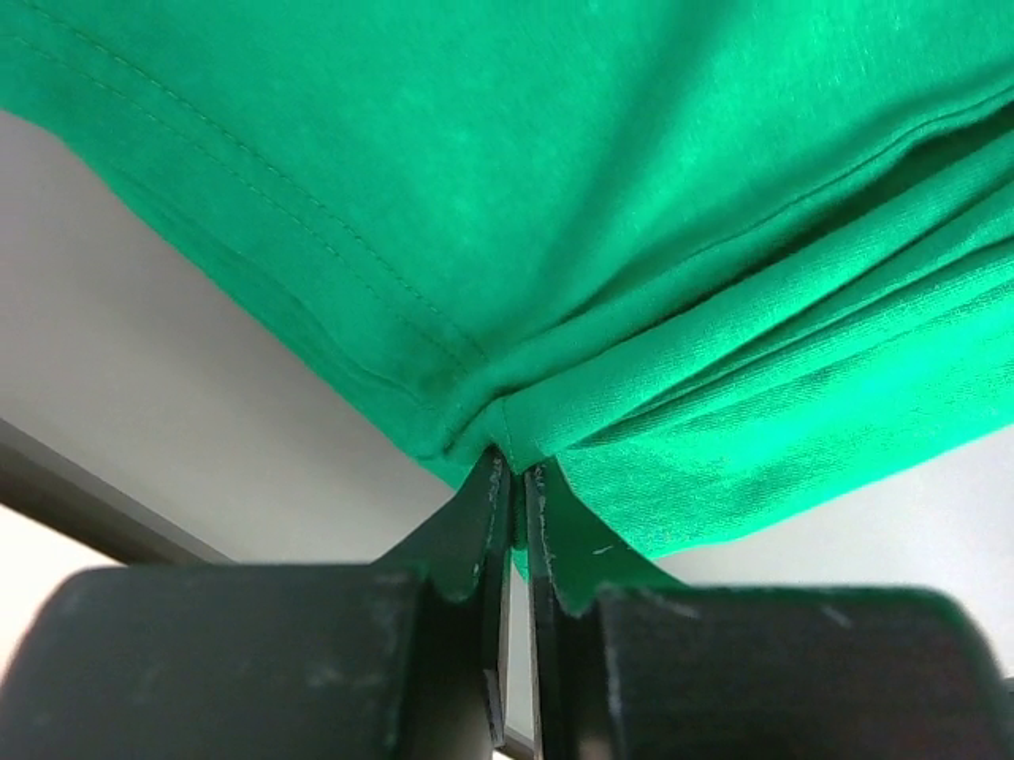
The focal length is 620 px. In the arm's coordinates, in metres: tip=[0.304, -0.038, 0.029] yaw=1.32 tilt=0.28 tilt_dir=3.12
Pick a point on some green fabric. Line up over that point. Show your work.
Green fabric: at (685, 249)
Where the gripper would land: (522, 428)
Error right in the picture ~ 0.033 m
Error up in the picture ~ 0.051 m
Picture right, in the arm's axes = (cos(yaw), sin(yaw)) = (cos(1.32), sin(1.32)) = (0.248, 0.969)
Picture up, in the arm's axes = (-sin(yaw), cos(yaw)) = (-0.969, 0.248)
Move = error right * picture right + error up * picture up = 0.033 * (0.248, 0.969) + 0.051 * (-0.969, 0.248) = (-0.041, 0.045) m
Target = tip + move = (0.304, -0.038) + (-0.041, 0.045) = (0.263, 0.007) m
Length of the move = sqrt((-0.041)**2 + 0.045**2) = 0.061 m
Lined up before the move (within 0.02 m)? 0.061 >= 0.02, so no
